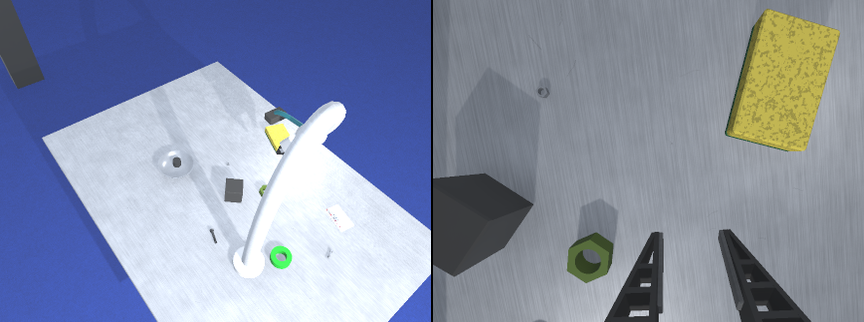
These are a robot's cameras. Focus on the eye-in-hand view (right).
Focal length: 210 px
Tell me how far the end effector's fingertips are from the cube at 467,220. about 17.1 cm
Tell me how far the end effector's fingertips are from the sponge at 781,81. about 16.5 cm
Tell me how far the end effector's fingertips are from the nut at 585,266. about 15.2 cm
